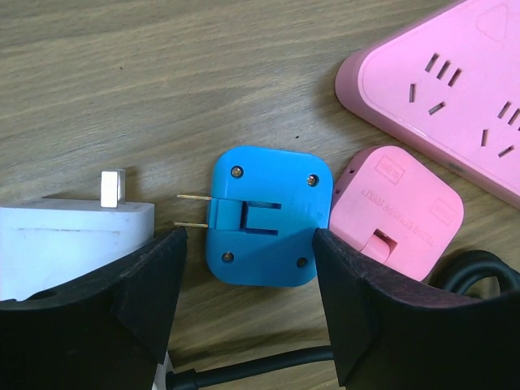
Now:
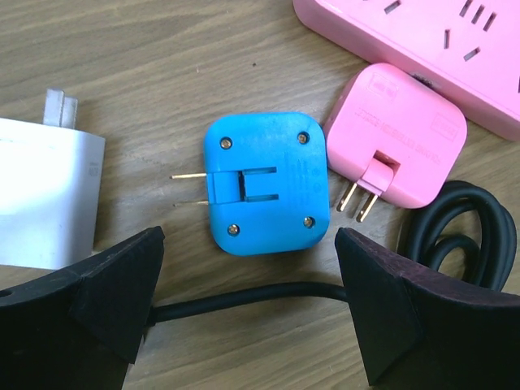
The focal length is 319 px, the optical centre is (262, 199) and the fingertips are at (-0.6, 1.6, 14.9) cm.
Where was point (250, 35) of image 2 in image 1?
[293, 109]
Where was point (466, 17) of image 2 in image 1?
[504, 119]
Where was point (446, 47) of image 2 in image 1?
[483, 145]
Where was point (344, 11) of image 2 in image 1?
[386, 110]
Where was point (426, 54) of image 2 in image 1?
[462, 149]
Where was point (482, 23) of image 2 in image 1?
[517, 124]
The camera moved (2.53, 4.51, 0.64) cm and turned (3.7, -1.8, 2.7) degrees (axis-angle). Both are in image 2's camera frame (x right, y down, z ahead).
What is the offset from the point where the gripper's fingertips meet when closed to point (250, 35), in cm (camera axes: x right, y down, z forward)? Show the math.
In image 1: (293, 109)
Lens distortion: small
With the camera's turn undone = (293, 109) rotated by (-3.7, 1.8, -2.7) degrees = (299, 129)
Shift in y = 129 - 35 = 94 px
Pixels from centre = 129 - 199 = -70 px
Depth = (focal length * move down - pixels from centre * move ahead) / shift = (319 * 4.51 - (-70) * 0.64) / 94 = (1438.69 - (-44.8)) / 94 = 1483.49 / 94 = 15.8 cm
Right of the camera = (x - centre x) * depth / focal length = (250 - 262) * 15.8 / 319 = -0.6 cm
Down from the camera = (y - centre y) * depth / focal length = (35 - 199) * 15.8 / 319 = -8.1 cm
Offset = (right, down, depth) - fingertips = (-0.6, -8.1, 15.8) - (-0.6, 1.6, 14.9) = (0.0, -9.7, 0.9) cm
Between the fingers? no
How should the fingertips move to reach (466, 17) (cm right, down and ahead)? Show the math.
In image 1: (504, 119)
Lens distortion: small
With the camera's turn undone = (504, 119) rotated by (-3.7, 1.8, -2.7) degrees = (513, 127)
Shift in y = 127 - 17 = 110 px
Pixels from centre = 127 - 199 = -72 px
Depth = (focal length * move down - pixels from centre * move ahead) / shift = (319 * 4.51 - (-72) * 0.64) / 110 = (1438.69 - (-46.08)) / 110 = 1484.77 / 110 = 13.5 cm
Right of the camera: about 8.8 cm
Down from the camera: about -7.8 cm
Offset = (right, down, depth) - fingertips = (8.8, -7.8, 13.5) - (-0.6, 1.6, 14.9) = (9.4, -9.4, -1.4) cm
Between the fingers? no
